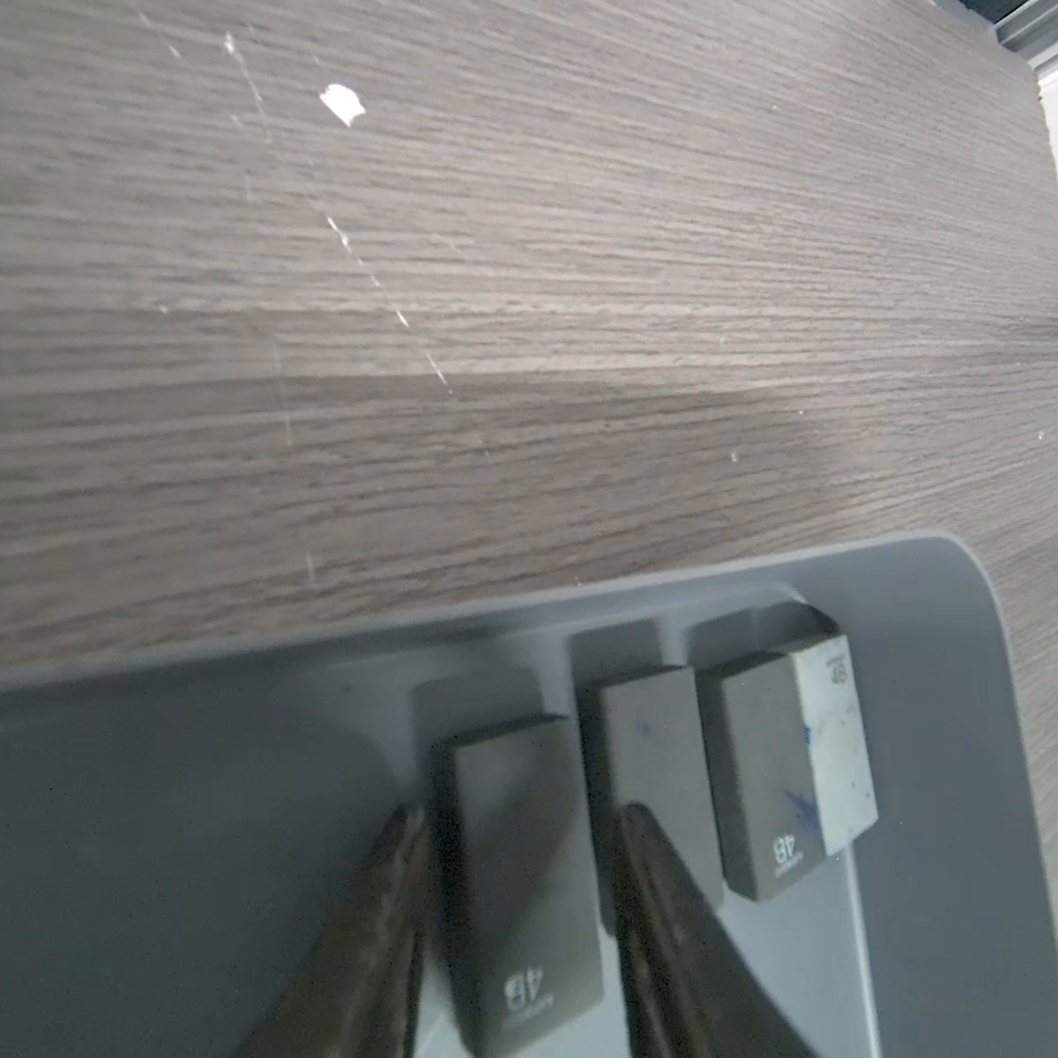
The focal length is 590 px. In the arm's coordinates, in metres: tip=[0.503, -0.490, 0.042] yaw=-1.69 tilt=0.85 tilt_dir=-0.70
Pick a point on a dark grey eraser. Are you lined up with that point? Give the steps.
Dark grey eraser: pixel (520, 880)
Spot straight below the gripper: (510, 843)
Gap right in the picture ≈ 0.000 m
Gap up in the picture ≈ -0.005 m
Picture right, in the arm's axes = (cos(yaw), sin(yaw)) = (cos(-1.69), sin(-1.69)) = (-0.119, -0.993)
Picture up, in the arm's axes = (-sin(yaw), cos(yaw)) = (0.993, -0.119)
Move = gap right × picture right + gap up × picture up = 0.000 × (-0.119, -0.993) + (-0.005) × (0.993, -0.119) = (-0.005, 0.001) m
New position = tip + move = (0.503, -0.490) + (-0.005, 0.001) = (0.498, -0.489) m
Length of the move = √((-0.005)² + 0.001²) = 0.005 m
Lined up (within 0.02 m)? 0.005 < 0.02, so yes
